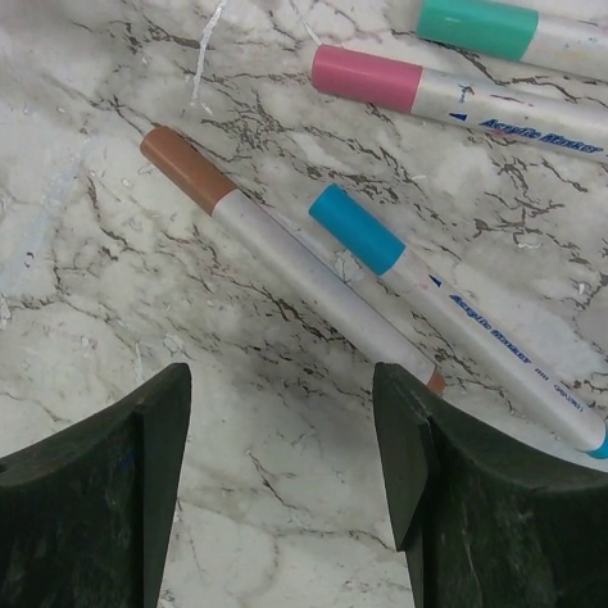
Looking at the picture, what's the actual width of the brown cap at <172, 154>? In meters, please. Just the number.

0.012

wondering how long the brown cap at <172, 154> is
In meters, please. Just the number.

0.030

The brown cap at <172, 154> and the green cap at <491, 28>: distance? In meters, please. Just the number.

0.098

